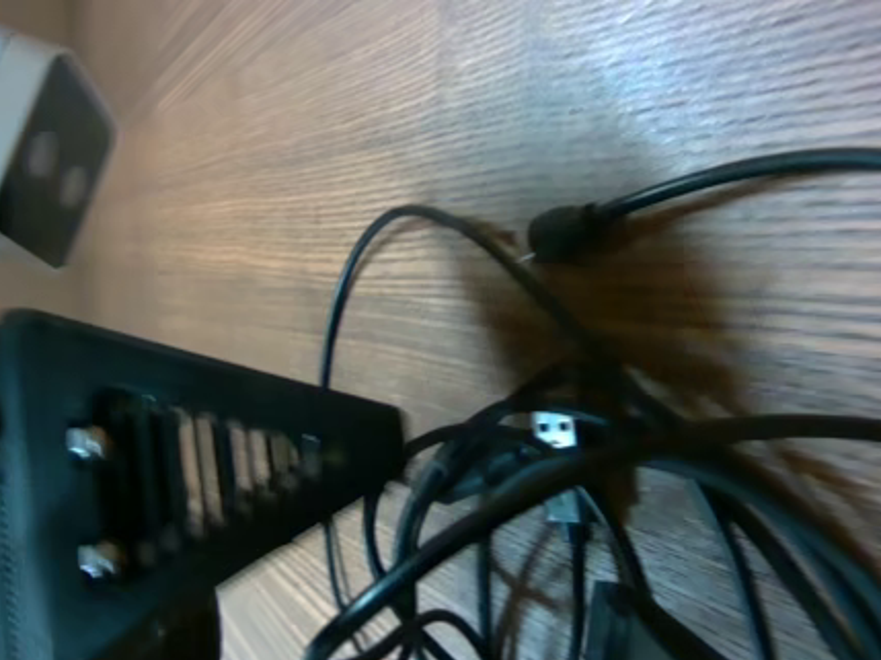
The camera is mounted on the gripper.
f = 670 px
Determine if the end effector, advanced 17 centimetres along its pointing direction, would still be short of the black plug @ [565, 233]. Return a boolean. false
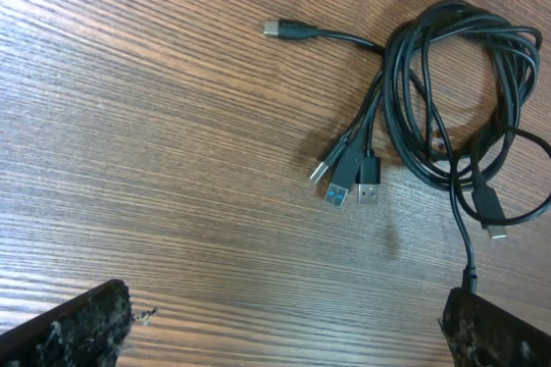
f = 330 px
Determine if the end effector, advanced 27 centimetres along its pointing direction, would still be short of the small plug @ [368, 176]. Return a boolean. false
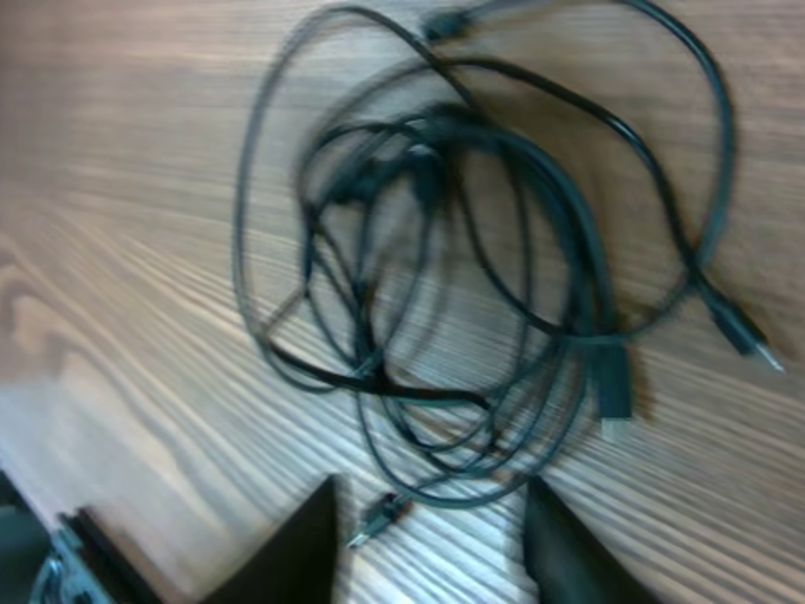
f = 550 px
Determine if the end effector, advanced 20 centimetres along its pointing direction, would still be short of the black plug @ [383, 512]. Return a boolean. false
